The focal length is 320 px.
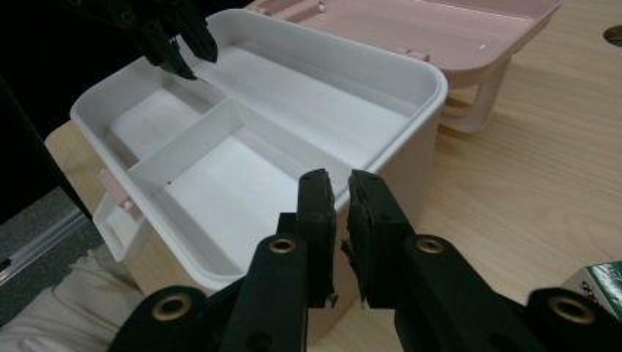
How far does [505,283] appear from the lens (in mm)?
217

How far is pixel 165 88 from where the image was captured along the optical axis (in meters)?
0.26

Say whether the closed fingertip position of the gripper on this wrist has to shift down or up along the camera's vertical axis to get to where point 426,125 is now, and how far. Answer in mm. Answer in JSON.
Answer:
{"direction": "up", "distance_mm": 34}

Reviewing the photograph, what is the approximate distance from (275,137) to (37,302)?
0.37m

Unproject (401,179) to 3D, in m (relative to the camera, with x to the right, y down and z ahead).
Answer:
(0.049, 0.001, 0.170)

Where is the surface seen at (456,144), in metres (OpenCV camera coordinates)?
(0.139, -0.031, 0.299)

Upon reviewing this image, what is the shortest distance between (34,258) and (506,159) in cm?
143.6

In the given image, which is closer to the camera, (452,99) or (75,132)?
(452,99)

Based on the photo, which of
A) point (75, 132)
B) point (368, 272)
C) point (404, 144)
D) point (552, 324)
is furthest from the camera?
point (75, 132)

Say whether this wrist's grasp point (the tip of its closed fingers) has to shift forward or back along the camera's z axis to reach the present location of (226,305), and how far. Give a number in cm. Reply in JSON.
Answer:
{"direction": "back", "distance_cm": 4.8}

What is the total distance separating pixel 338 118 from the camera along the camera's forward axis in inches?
7.91

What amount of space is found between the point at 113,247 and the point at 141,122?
0.337 ft

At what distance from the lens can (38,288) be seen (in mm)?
1032

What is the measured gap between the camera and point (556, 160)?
0.27 meters

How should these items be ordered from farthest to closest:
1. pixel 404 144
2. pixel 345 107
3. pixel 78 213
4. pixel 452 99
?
pixel 78 213 → pixel 452 99 → pixel 345 107 → pixel 404 144

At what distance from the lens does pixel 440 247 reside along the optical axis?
6.9 cm

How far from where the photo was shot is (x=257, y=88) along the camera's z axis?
23.5 cm

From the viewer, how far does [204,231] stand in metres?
0.17

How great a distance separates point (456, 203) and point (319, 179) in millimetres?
205

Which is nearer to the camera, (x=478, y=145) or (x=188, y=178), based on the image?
(x=188, y=178)

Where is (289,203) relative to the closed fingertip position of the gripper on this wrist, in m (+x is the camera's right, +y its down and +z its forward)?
(-0.020, 0.006, 0.059)

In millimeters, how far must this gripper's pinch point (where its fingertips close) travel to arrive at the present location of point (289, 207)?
61

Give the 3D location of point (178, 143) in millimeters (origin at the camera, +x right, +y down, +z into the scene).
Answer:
(-79, -20, 191)

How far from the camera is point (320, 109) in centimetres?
20.9

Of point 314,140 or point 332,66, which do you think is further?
point 332,66

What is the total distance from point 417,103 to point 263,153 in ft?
0.32

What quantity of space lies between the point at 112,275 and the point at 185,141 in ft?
0.89
